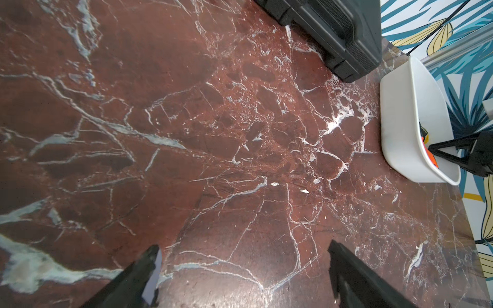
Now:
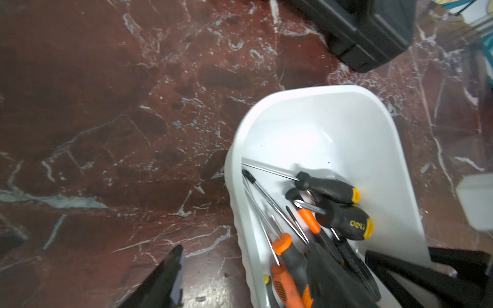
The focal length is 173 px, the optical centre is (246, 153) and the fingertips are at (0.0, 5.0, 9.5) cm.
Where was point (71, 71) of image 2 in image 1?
[163, 52]
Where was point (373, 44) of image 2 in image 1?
[357, 60]
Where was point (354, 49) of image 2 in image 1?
[343, 64]
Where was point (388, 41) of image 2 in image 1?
[366, 59]
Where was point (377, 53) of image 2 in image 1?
[359, 67]
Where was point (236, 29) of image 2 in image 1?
[265, 41]
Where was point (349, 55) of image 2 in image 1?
[340, 68]
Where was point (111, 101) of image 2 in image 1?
[188, 76]
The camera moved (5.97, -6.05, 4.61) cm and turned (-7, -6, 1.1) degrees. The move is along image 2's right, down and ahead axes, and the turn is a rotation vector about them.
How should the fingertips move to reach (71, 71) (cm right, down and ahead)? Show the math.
Same point in image 1: (163, 52)
Lens distortion: small
Corrected for the turn = (163, 52) rotated by (7, 6, -1.1) degrees = (176, 29)
Parallax in x = 176 - 71 = 105 px
Pixels from centre = 176 - 246 = -70 px
Depth = (focal length * move right - pixels from centre * move ahead) / parallax = (173 * 5.97 - (-70) * 4.61) / 105 = (1032.81 - (-322.7)) / 105 = 1355.51 / 105 = 12.9 cm
Right of the camera ≈ -13.1 cm
Down from the camera ≈ -5.7 cm
Offset = (right, down, depth) - fingertips = (-13.1, -5.7, 12.9) - (0.0, 5.0, 9.5) = (-13.1, -10.7, 3.4) cm
Between the fingers? no
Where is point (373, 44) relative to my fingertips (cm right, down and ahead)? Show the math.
Same point in image 1: (357, 60)
Lens distortion: small, but non-square pixels can throw off triangulation
Estimated depth ≈ 19.9 cm
Right of the camera ≈ 14.7 cm
Down from the camera ≈ -11.8 cm
Offset = (right, down, depth) - fingertips = (14.7, -11.8, 19.9) - (0.0, 5.0, 9.5) = (14.7, -16.8, 10.4) cm
Between the fingers? no
